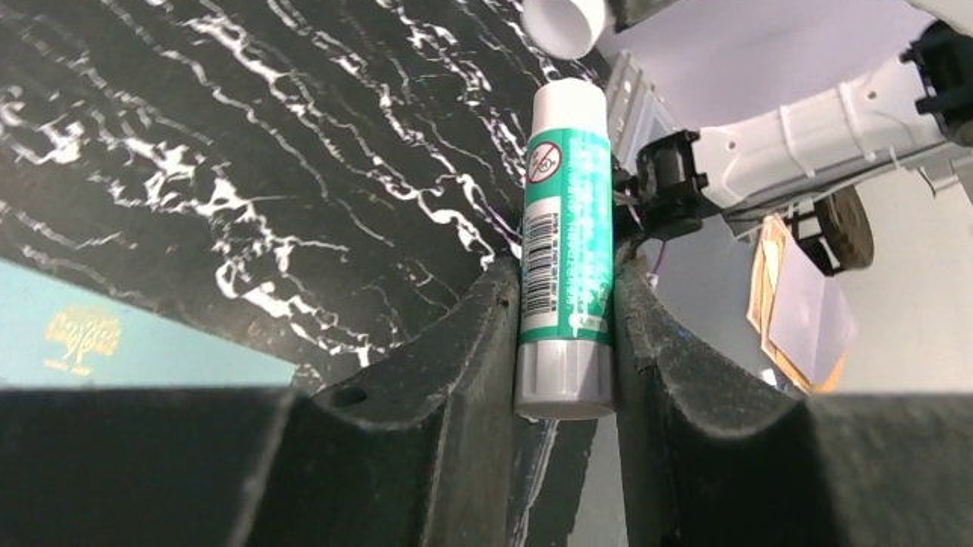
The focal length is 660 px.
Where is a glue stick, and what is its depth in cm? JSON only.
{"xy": [565, 289], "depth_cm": 12.6}
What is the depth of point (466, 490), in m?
0.075
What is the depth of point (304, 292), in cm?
42.0
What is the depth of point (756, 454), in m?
0.044
